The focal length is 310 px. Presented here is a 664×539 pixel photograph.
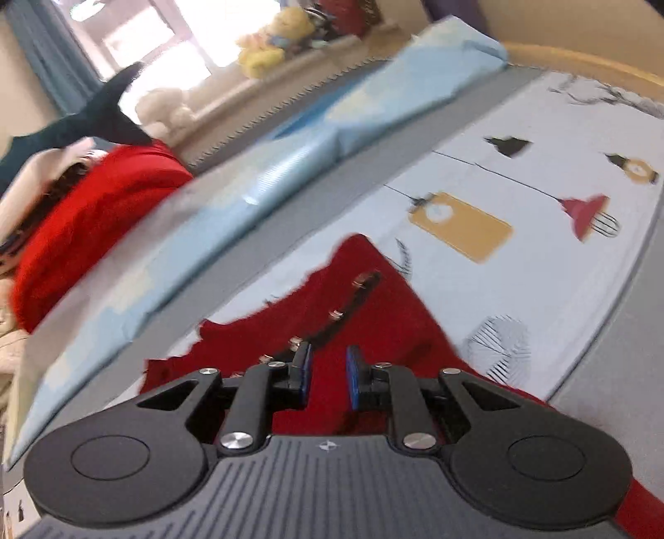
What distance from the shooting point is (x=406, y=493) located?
1.68 inches

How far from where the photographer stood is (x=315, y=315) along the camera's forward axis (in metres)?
0.282

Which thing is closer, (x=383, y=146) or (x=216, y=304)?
(x=216, y=304)

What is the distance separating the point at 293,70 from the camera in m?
0.967

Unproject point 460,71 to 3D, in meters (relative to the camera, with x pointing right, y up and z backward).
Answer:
(0.286, 0.454, -0.523)

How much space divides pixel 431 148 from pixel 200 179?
18.21 inches

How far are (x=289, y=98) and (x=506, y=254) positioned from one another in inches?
41.65

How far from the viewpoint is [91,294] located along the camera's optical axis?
0.550m

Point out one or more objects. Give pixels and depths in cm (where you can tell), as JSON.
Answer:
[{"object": "studded strip", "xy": [345, 309]}, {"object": "sweater", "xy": [386, 332]}, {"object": "folded pale blue cloth", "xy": [291, 166], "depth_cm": 49.7}]

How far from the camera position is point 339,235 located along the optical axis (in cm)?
38.0

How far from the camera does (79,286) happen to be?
1.745 ft

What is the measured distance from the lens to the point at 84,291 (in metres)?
0.541

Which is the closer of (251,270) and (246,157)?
(251,270)

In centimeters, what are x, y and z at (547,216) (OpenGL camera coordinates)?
(22.2, 6.4, -25.4)

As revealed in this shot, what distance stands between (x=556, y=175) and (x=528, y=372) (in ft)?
0.809

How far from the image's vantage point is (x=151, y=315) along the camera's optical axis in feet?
1.546

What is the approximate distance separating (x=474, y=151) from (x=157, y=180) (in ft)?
1.924
